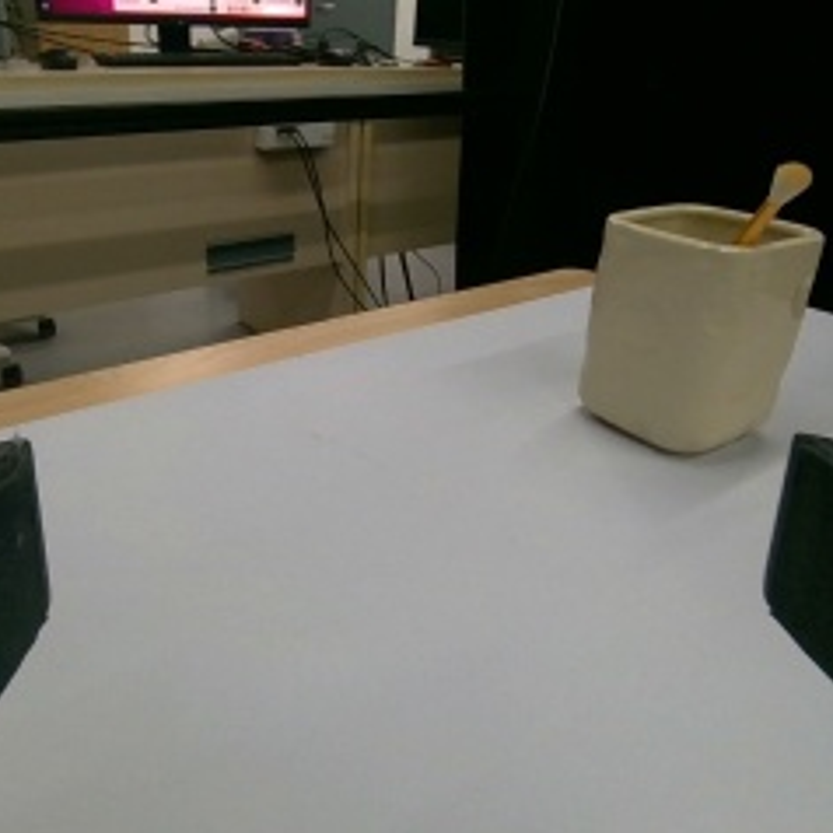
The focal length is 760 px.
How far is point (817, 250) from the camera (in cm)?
35.1
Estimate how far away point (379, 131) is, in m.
1.608
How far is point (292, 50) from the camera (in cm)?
176.0
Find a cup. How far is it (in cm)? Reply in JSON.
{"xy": [698, 295], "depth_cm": 33.9}
